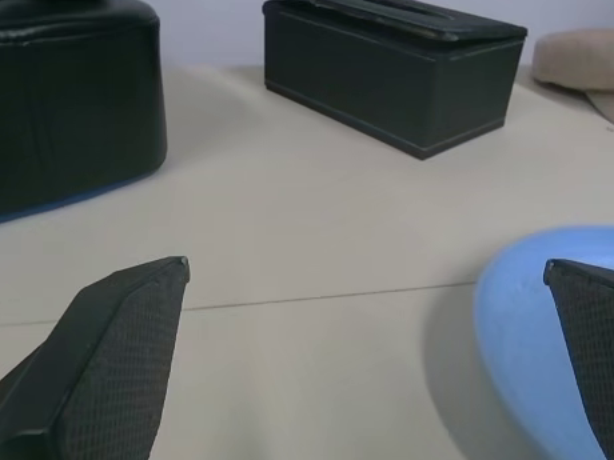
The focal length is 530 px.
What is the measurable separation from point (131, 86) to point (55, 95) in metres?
0.045

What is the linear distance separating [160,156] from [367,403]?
0.233 metres

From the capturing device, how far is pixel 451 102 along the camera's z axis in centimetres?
39.3

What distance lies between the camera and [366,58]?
1.347 ft

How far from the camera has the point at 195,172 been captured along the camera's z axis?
369 millimetres

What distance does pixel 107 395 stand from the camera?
0.218 ft

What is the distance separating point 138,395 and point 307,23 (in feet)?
1.383

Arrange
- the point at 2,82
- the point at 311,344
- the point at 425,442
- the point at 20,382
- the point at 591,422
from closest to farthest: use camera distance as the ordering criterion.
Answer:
the point at 20,382
the point at 591,422
the point at 425,442
the point at 311,344
the point at 2,82

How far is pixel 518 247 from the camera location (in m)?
0.258

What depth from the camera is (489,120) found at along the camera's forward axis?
44.6cm

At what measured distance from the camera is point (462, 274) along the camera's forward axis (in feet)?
0.901

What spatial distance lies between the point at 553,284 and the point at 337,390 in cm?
12.5

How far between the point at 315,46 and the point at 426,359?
31.3 centimetres

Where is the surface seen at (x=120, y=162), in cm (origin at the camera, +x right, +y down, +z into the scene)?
(-11.8, -4.3, 33.7)

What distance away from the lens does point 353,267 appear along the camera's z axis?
0.911 ft

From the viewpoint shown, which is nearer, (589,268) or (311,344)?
(589,268)

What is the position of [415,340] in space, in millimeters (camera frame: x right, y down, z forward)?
(48, 49, 233)

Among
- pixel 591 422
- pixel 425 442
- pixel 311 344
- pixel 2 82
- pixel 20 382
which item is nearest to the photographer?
pixel 20 382

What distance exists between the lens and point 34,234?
0.985 feet

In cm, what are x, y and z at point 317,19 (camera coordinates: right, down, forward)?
(0.9, -17.6, 43.9)

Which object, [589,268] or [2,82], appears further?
[2,82]

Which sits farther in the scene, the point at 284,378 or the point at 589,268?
the point at 284,378
